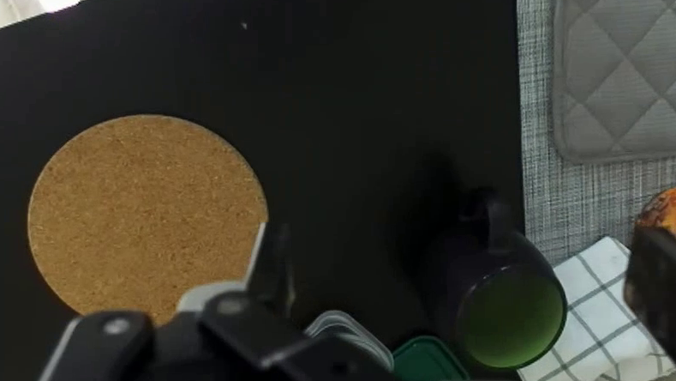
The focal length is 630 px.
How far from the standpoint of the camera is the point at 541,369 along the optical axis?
57.7 centimetres

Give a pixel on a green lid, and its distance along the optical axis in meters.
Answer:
(428, 360), 0.591 meters

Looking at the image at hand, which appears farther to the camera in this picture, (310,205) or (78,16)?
(310,205)

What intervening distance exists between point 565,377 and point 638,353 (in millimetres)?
66

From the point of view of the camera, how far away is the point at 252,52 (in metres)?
0.473

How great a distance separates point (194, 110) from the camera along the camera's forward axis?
478 millimetres

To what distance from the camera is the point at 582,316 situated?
0.562m

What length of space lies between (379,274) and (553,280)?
153 mm

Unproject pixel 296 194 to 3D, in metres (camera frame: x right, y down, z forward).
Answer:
(-0.034, 0.003, 0.515)

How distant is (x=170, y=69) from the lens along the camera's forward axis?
46.6 centimetres

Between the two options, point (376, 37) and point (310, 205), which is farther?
point (310, 205)

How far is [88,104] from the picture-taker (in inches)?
18.23

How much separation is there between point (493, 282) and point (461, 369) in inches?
7.03

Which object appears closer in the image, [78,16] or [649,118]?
[78,16]

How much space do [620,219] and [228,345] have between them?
55.6 cm

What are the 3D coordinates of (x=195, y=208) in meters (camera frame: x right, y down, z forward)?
(-0.113, 0.014, 0.498)

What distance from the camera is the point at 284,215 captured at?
51.9cm

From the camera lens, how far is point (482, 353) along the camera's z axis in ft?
1.563
